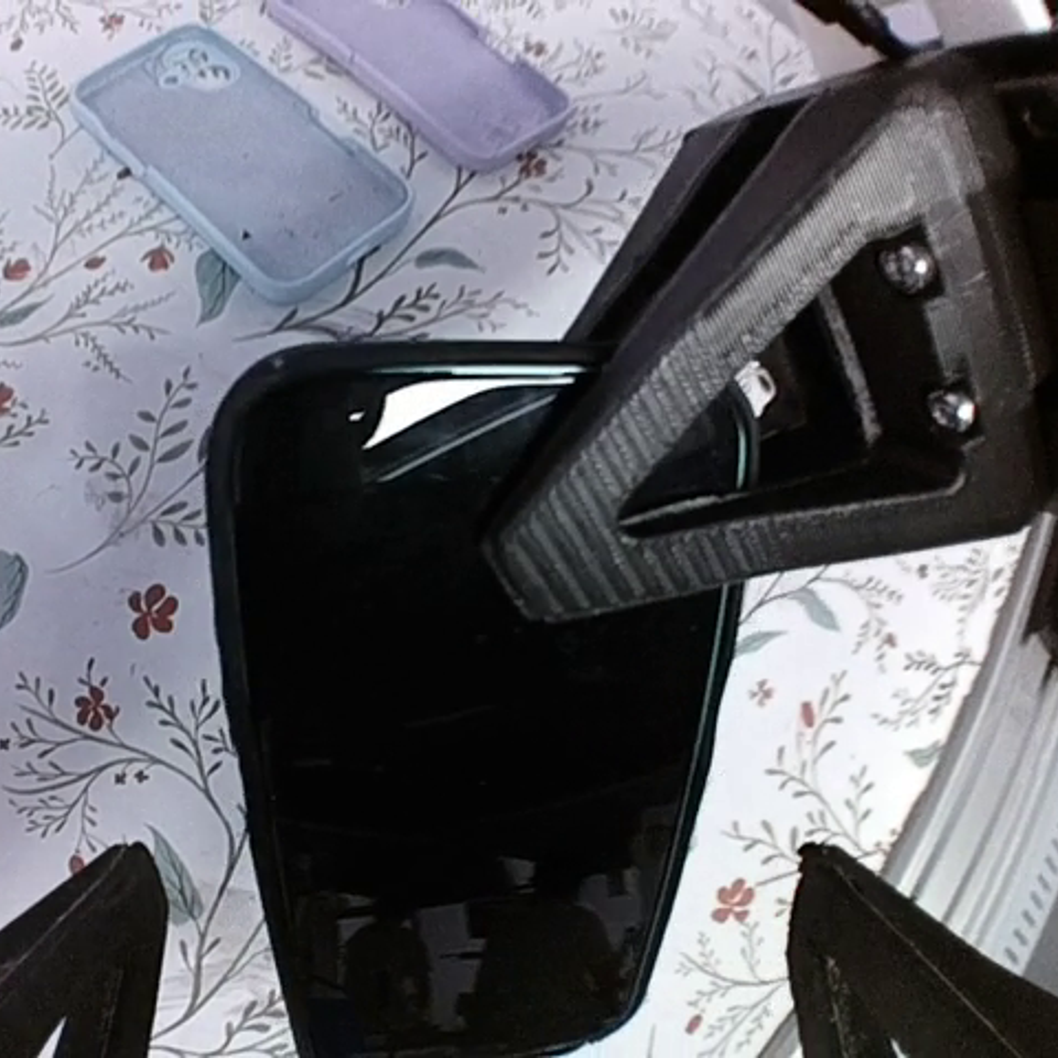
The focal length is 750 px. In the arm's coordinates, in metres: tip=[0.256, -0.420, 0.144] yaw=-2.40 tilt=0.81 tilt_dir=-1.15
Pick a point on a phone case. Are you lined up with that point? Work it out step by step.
Phone case: pixel (285, 197)
Spot straight below the gripper: (444, 881)
Gap right in the image ≈ -0.035 m
Gap up in the image ≈ 0.224 m
Image right, in the arm's axes = (cos(yaw), sin(yaw)) = (cos(-2.40), sin(-2.40)) = (-0.737, -0.675)
Image up, in the arm's axes = (-sin(yaw), cos(yaw)) = (0.675, -0.737)
Move = gap right × image right + gap up × image up = -0.035 × (-0.737, -0.675) + 0.224 × (0.675, -0.737) = (0.177, -0.141) m
Target = tip + move = (0.256, -0.420) + (0.177, -0.141) = (0.433, -0.561) m
Length of the move = √(0.177² + (-0.141)²) = 0.226 m
Lined up (within 0.02 m)? 0.226 ≥ 0.02, so no
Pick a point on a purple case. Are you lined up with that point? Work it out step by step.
Purple case: pixel (481, 104)
Spot straight below the gripper: (444, 881)
Gap right in the image ≈ 0.045 m
Gap up in the image ≈ 0.298 m
Image right, in the arm's axes = (cos(yaw), sin(yaw)) = (cos(-2.40), sin(-2.40)) = (-0.737, -0.675)
Image up, in the arm's axes = (-sin(yaw), cos(yaw)) = (0.675, -0.737)
Move = gap right × image right + gap up × image up = 0.045 × (-0.737, -0.675) + 0.298 × (0.675, -0.737) = (0.168, -0.250) m
Target = tip + move = (0.256, -0.420) + (0.168, -0.250) = (0.424, -0.670) m
Length of the move = √(0.168² + (-0.250)²) = 0.301 m
Lined up (within 0.02 m)? 0.301 ≥ 0.02, so no
